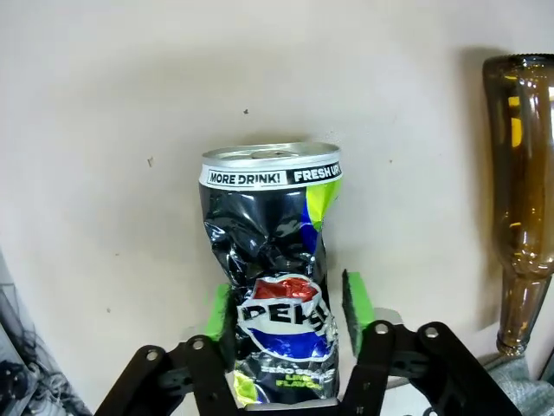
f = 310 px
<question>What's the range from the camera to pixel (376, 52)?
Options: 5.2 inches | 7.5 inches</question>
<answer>5.2 inches</answer>
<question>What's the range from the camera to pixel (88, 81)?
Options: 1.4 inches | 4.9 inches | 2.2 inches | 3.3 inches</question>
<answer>4.9 inches</answer>
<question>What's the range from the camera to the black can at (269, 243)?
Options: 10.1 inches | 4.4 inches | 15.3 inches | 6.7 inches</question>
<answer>4.4 inches</answer>
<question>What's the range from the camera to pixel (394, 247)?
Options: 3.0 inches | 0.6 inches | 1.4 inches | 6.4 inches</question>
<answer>6.4 inches</answer>
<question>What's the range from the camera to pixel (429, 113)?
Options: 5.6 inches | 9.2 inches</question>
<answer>5.6 inches</answer>
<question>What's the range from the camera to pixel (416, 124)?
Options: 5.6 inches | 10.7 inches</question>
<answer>5.6 inches</answer>
